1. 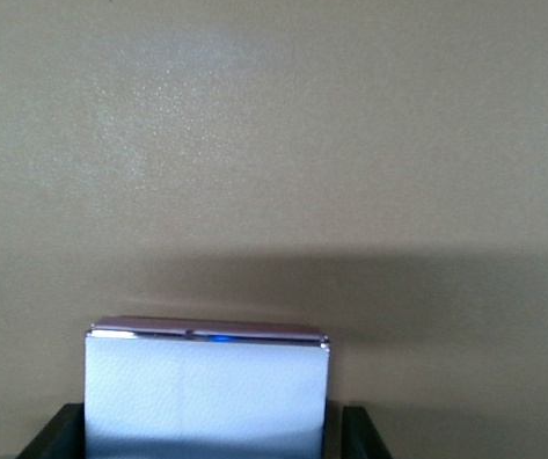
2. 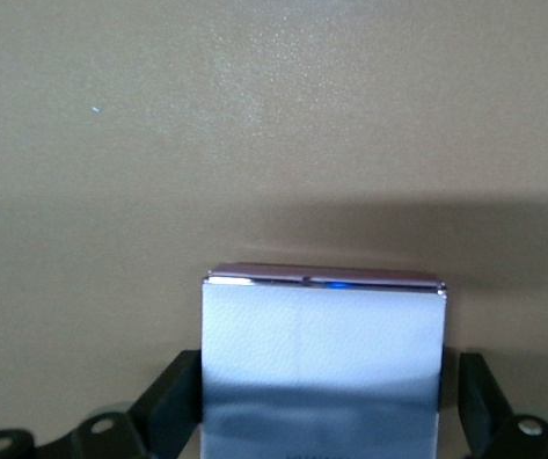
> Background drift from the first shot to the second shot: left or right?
right
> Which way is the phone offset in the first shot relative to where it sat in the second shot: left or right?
left
